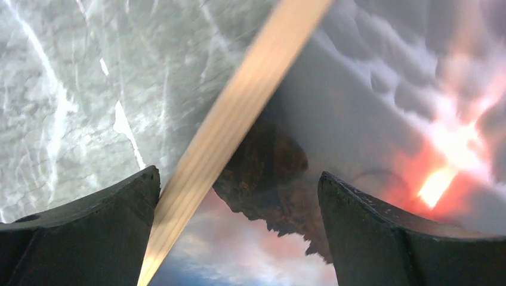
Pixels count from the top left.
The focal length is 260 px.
With the gripper as reference, the wood strip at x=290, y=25 sits to the right.
For the fingertips to be even with the wood strip, the arm must advance 1.6 inches.
